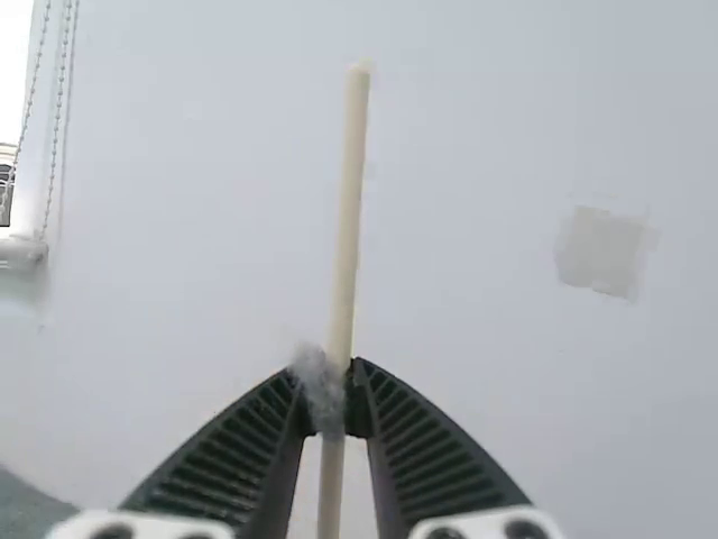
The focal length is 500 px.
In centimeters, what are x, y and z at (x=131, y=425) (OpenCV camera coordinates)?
(-24.5, 15.9, 52.2)

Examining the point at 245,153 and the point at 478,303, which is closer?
the point at 478,303

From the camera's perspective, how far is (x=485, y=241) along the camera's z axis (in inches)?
16.07

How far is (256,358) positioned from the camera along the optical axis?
47.5cm

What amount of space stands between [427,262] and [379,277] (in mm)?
44

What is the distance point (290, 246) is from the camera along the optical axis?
0.455 m

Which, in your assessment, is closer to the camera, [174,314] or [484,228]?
[484,228]

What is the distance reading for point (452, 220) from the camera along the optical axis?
0.414 meters

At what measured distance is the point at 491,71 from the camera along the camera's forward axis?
1.314 ft

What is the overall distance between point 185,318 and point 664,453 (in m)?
0.426

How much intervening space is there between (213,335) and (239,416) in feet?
1.337

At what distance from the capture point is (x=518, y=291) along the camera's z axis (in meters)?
0.403

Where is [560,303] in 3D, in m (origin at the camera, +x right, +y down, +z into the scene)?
(0.148, 0.026, 0.395)

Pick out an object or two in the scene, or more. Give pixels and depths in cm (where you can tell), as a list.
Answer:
- pale wall (562, 135): 38.9 cm
- single chopstick (350, 203)

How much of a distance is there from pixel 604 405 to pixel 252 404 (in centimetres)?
35.7

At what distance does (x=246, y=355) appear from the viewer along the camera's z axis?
478mm

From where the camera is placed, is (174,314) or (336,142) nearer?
(336,142)

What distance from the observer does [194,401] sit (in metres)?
0.498
